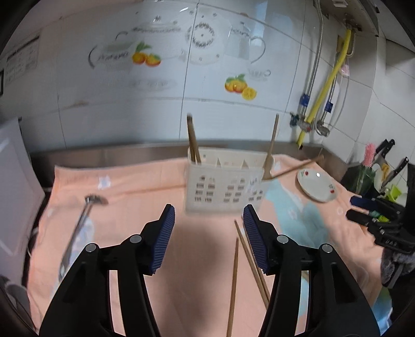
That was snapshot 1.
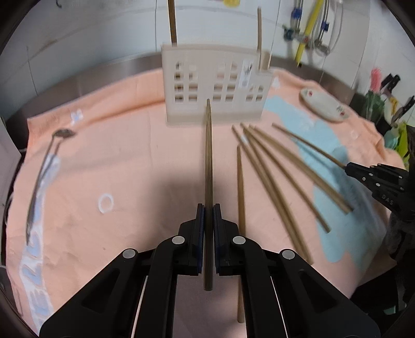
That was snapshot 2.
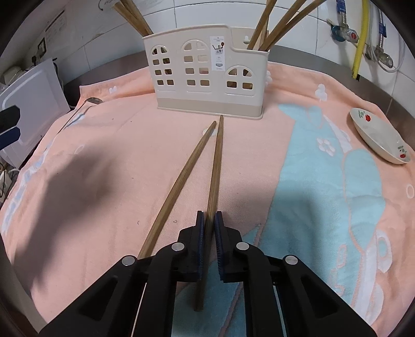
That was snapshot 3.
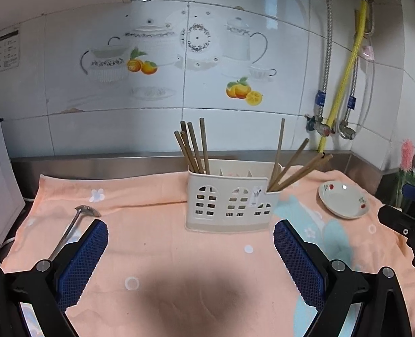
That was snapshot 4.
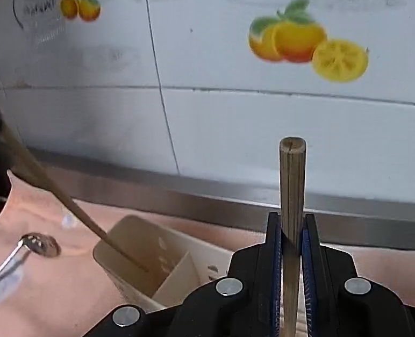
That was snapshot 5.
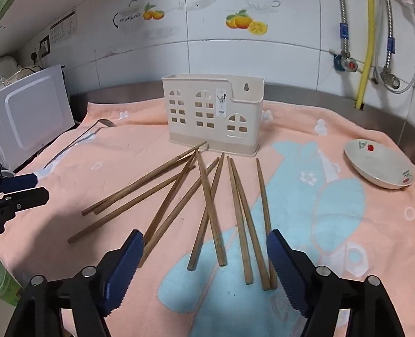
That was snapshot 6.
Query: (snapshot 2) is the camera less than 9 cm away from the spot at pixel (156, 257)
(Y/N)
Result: Y.
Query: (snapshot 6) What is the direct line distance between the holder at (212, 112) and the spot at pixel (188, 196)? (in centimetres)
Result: roughly 16 cm
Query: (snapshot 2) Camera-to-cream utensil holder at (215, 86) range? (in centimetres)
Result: 23 cm.
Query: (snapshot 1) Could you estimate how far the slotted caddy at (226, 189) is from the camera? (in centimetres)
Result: Depth: 32 cm.
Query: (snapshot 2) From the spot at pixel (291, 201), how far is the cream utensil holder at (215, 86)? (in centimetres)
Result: That's roughly 21 cm.
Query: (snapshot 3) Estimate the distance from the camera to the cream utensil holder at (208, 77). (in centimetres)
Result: 20 cm, roughly.
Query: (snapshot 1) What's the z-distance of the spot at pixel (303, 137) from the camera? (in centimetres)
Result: 54 cm from the camera.
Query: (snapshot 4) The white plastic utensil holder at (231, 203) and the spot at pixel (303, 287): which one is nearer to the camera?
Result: The spot at pixel (303, 287) sits closer.
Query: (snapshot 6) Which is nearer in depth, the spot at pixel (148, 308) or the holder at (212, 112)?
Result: Looks like the spot at pixel (148, 308).
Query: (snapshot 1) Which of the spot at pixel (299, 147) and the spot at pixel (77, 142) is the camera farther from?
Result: The spot at pixel (299, 147) is further away.
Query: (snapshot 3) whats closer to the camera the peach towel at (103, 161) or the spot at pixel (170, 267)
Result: Closer: the spot at pixel (170, 267)
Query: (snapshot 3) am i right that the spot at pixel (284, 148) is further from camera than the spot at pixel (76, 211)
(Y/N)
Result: Y.
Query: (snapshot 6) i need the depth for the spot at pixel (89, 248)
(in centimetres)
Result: 20 cm.
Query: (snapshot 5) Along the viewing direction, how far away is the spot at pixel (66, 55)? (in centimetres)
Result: Around 36 cm.
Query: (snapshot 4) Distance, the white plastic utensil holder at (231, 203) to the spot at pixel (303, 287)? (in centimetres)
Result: Around 32 cm, point to point.
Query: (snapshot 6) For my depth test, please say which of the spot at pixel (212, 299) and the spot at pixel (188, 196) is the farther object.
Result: The spot at pixel (188, 196) is the more distant one.
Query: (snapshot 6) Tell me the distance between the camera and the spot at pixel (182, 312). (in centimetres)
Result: Estimated at 15 cm.
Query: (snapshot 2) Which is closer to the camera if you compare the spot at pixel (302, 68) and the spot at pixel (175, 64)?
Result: It looks like the spot at pixel (175, 64) is nearer.
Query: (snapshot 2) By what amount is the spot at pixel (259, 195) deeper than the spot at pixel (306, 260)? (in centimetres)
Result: Close to 6 cm.
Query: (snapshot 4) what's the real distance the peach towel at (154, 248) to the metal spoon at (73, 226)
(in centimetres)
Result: About 19 cm apart.
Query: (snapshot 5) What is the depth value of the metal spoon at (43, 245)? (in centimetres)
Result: Somewhere near 45 cm.
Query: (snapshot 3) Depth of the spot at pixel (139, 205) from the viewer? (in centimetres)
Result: That's 14 cm.
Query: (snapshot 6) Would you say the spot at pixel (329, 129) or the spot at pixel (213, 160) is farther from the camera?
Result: Looks like the spot at pixel (329, 129).
